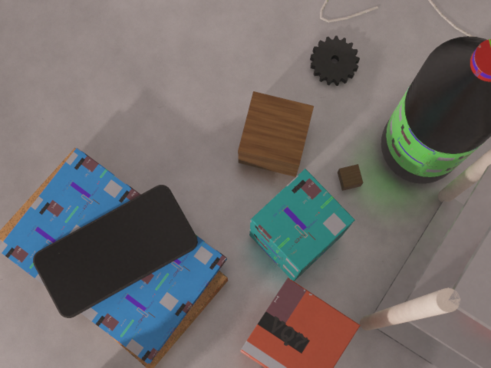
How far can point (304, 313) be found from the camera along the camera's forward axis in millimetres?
810

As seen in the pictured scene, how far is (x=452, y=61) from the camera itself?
801mm

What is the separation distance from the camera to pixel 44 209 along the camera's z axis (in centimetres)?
98.3

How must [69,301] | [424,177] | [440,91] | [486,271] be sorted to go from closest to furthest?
[486,271] < [440,91] < [69,301] < [424,177]

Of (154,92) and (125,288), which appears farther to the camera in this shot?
(154,92)

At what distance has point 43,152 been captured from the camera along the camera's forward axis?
3.477ft

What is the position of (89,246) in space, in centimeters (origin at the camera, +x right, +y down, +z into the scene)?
(-15.5, 6.2, 96.9)

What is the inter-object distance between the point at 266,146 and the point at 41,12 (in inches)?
12.09

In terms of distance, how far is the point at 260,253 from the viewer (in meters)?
1.042

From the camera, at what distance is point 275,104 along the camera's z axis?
1.004 meters

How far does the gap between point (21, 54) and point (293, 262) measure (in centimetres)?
40.1

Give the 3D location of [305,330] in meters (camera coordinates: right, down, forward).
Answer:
(0.050, 0.121, 0.808)

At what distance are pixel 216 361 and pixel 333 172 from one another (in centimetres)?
23.8

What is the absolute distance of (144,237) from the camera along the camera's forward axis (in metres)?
0.970

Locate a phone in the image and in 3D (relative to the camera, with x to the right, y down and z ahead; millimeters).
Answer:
(114, 251), at (-130, 67, 968)

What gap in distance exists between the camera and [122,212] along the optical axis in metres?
0.975

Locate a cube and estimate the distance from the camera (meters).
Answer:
[275,133], 0.998 meters

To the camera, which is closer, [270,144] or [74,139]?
[270,144]

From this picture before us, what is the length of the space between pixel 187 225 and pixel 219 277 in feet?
0.216
